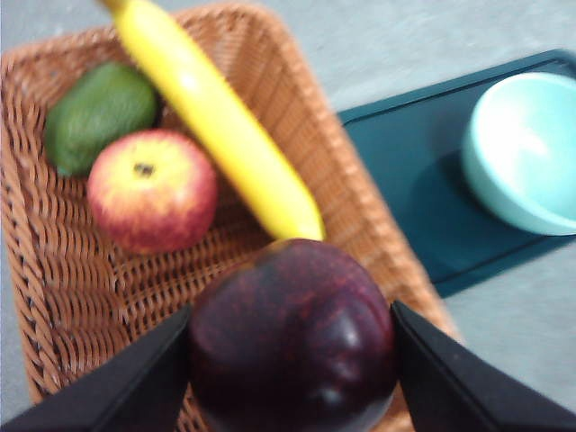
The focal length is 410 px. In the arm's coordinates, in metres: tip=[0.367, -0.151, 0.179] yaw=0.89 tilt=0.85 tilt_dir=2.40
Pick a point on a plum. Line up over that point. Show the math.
Plum: pixel (293, 337)
Going straight down, the gripper lands at: (298, 314)
Error right in the picture ≈ -0.003 m
Error up in the picture ≈ -0.012 m
Picture right, in the arm's axes = (cos(yaw), sin(yaw)) = (cos(0.89), sin(0.89)) = (0.629, 0.777)
Picture up, in the arm's axes = (-sin(yaw), cos(yaw)) = (-0.777, 0.629)
Move = error right × picture right + error up × picture up = -0.003 × (0.629, 0.777) + (-0.012) × (-0.777, 0.629) = (0.007, -0.010) m
New position = tip + move = (0.367, -0.151) + (0.007, -0.010) = (0.374, -0.161) m
Distance to move = √(0.007² + (-0.010)²) = 0.012 m
Lined up before moving (within 0.02 m)? 0.012 < 0.02, so yes
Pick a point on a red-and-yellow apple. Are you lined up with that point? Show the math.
Red-and-yellow apple: pixel (154, 190)
Going straight down, the gripper lands at: (298, 314)
Error right in the picture ≈ -0.070 m
Error up in the picture ≈ 0.082 m
Picture right, in the arm's axes = (cos(yaw), sin(yaw)) = (cos(0.89), sin(0.89)) = (0.629, 0.777)
Picture up, in the arm's axes = (-sin(yaw), cos(yaw)) = (-0.777, 0.629)
Move = error right × picture right + error up × picture up = -0.070 × (0.629, 0.777) + 0.082 × (-0.777, 0.629) = (-0.108, -0.003) m
New position = tip + move = (0.367, -0.151) + (-0.108, -0.003) = (0.259, -0.154) m
Distance to move = √((-0.108)² + (-0.003)²) = 0.108 m
Lined up (within 0.02 m)? 0.108 ≥ 0.02, so no
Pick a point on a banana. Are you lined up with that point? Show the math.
Banana: pixel (220, 134)
Going straight down, the gripper lands at: (298, 314)
Error right in the picture ≈ -0.042 m
Error up in the picture ≈ 0.136 m
Picture right, in the arm's axes = (cos(yaw), sin(yaw)) = (cos(0.89), sin(0.89)) = (0.629, 0.777)
Picture up, in the arm's axes = (-sin(yaw), cos(yaw)) = (-0.777, 0.629)
Move = error right × picture right + error up × picture up = -0.042 × (0.629, 0.777) + 0.136 × (-0.777, 0.629) = (-0.132, 0.053) m
New position = tip + move = (0.367, -0.151) + (-0.132, 0.053) = (0.235, -0.098) m
Distance to move = √((-0.132)² + 0.053²) = 0.142 m
Lined up (within 0.02 m)? 0.142 ≥ 0.02, so no
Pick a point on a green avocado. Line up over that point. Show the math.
Green avocado: pixel (98, 113)
Going straight down, the gripper lands at: (298, 314)
Error right in the picture ≈ -0.113 m
Error up in the picture ≈ 0.139 m
Picture right, in the arm's axes = (cos(yaw), sin(yaw)) = (cos(0.89), sin(0.89)) = (0.629, 0.777)
Picture up, in the arm's axes = (-sin(yaw), cos(yaw)) = (-0.777, 0.629)
Move = error right × picture right + error up × picture up = -0.113 × (0.629, 0.777) + 0.139 × (-0.777, 0.629) = (-0.179, 0.000) m
New position = tip + move = (0.367, -0.151) + (-0.179, 0.000) = (0.188, -0.151) m
Distance to move = √((-0.179)² + 0.000²) = 0.179 m
Lined up before moving (within 0.02 m)? 0.179 ≥ 0.02, so no
